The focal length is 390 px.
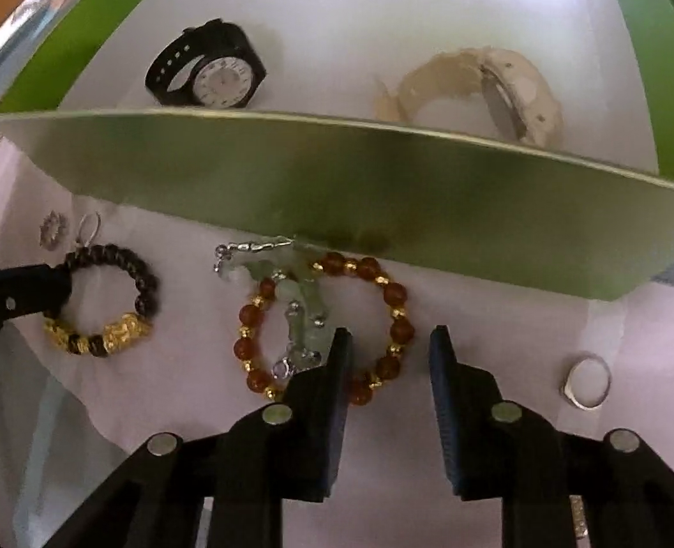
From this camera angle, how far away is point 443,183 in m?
0.077

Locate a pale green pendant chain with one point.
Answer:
(284, 285)

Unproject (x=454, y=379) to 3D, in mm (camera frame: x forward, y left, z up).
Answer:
(91, -28, -26)

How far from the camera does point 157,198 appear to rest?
14.3cm

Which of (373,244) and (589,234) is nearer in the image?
(589,234)

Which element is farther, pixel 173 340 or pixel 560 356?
pixel 173 340

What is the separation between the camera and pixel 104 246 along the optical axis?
158mm

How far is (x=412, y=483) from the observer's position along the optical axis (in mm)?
109

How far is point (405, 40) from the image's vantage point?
0.167m

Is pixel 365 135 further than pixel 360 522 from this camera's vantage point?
No

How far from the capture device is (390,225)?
106 millimetres

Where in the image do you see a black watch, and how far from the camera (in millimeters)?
[208,68], 144 millimeters

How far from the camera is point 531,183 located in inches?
2.64

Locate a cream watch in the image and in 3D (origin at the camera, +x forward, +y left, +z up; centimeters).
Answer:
(484, 88), at (12.5, -5.3, 6.8)

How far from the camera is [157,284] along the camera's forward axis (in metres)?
0.150

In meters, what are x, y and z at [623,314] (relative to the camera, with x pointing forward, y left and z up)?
(0.108, -0.097, -0.016)

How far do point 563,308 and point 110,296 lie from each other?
17.9 centimetres

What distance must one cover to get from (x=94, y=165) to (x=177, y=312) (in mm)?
67

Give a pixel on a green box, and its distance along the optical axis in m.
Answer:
(336, 182), 0.091 m

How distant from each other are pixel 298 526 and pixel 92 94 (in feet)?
0.761

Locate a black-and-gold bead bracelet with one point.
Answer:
(106,304)

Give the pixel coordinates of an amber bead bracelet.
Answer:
(329,323)

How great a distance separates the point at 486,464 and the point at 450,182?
0.188 feet
